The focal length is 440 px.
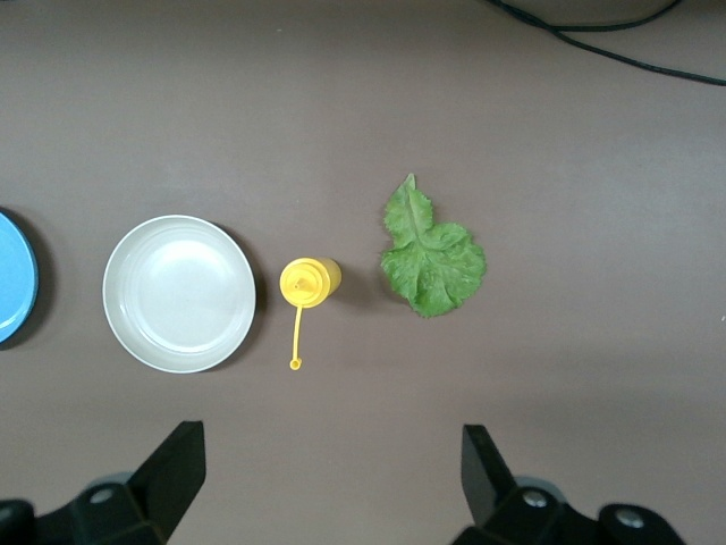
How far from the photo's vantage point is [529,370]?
0.542m

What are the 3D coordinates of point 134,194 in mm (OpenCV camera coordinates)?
(-302, -104, 568)

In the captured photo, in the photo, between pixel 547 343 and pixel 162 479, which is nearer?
pixel 162 479

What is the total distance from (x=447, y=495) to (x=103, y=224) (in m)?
0.570

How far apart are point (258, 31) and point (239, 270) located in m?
0.300

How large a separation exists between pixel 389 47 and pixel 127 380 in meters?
0.548

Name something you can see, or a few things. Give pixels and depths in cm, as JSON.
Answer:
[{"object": "lettuce leaf", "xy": [432, 257], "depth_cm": 53.3}, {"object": "blue plate", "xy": [15, 276], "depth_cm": 57.9}, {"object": "beige plate", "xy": [179, 295], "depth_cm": 56.4}, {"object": "yellow bottle", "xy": [310, 281], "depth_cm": 40.3}]

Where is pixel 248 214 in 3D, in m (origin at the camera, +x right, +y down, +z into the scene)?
(-0.148, -0.077, 0.558)

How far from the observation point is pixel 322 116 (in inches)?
21.40

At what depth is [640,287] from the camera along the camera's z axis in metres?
0.526

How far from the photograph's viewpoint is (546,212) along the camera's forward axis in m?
0.530

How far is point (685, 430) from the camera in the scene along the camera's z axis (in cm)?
53.2

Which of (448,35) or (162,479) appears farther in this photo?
(448,35)

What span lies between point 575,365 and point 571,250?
0.463 feet

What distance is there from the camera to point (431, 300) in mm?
538

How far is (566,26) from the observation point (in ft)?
1.690

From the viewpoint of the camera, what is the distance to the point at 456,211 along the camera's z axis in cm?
53.8

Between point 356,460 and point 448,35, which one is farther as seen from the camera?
point 356,460
